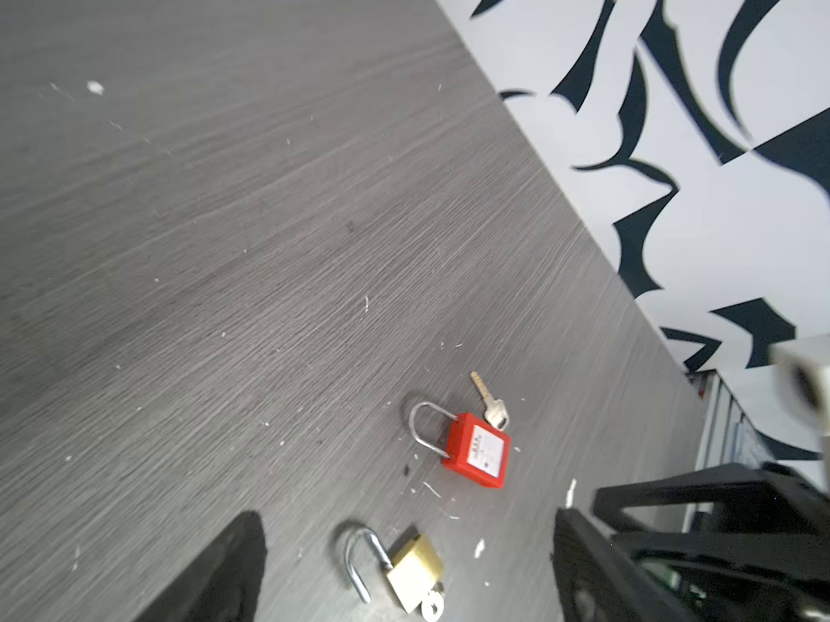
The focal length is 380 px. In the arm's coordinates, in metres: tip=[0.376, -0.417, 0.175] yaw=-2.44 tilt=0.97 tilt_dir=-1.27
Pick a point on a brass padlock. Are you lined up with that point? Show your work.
Brass padlock: pixel (412, 569)
Where the gripper would land, going straight down: (267, 511)
Offset right in the image: about 0.093 m
Offset up in the image: about -0.034 m
Image right, in the arm's axes = (cos(yaw), sin(yaw)) = (cos(-2.44), sin(-2.44)) = (-0.764, -0.645)
Image up, in the arm's axes = (-sin(yaw), cos(yaw)) = (0.645, -0.764)
Move = offset right * image right + offset up * image up = 0.093 * (-0.764, -0.645) + (-0.034) * (0.645, -0.764) = (-0.093, -0.034) m
New position = tip + move = (0.376, -0.417) + (-0.093, -0.034) = (0.283, -0.451) m
Distance to move = sqrt((-0.093)^2 + (-0.034)^2) = 0.099 m
Lined up (within 0.02 m)? 0.099 >= 0.02, so no
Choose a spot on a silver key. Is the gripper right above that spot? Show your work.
Silver key: pixel (499, 409)
Where the gripper would land, going straight down: (267, 511)
Offset right in the image: about 0.185 m
Offset up in the image: about 0.070 m
Image right, in the arm's axes = (cos(yaw), sin(yaw)) = (cos(-2.44), sin(-2.44)) = (-0.764, -0.645)
Image up, in the arm's axes = (-sin(yaw), cos(yaw)) = (0.645, -0.764)
Move = offset right * image right + offset up * image up = 0.185 * (-0.764, -0.645) + 0.070 * (0.645, -0.764) = (-0.096, -0.173) m
New position = tip + move = (0.376, -0.417) + (-0.096, -0.173) = (0.280, -0.590) m
Distance to move = sqrt((-0.096)^2 + (-0.173)^2) = 0.198 m
Lined up (within 0.02 m)? 0.198 >= 0.02, so no
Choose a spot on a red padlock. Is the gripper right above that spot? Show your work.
Red padlock: pixel (476, 456)
Where the gripper would land, going straight down: (267, 511)
Offset right in the image: about 0.141 m
Offset up in the image: about 0.031 m
Image right, in the arm's axes = (cos(yaw), sin(yaw)) = (cos(-2.44), sin(-2.44)) = (-0.764, -0.645)
Image up, in the arm's axes = (-sin(yaw), cos(yaw)) = (0.645, -0.764)
Move = offset right * image right + offset up * image up = 0.141 * (-0.764, -0.645) + 0.031 * (0.645, -0.764) = (-0.088, -0.115) m
New position = tip + move = (0.376, -0.417) + (-0.088, -0.115) = (0.288, -0.532) m
Distance to move = sqrt((-0.088)^2 + (-0.115)^2) = 0.145 m
Lined up (within 0.02 m)? 0.145 >= 0.02, so no
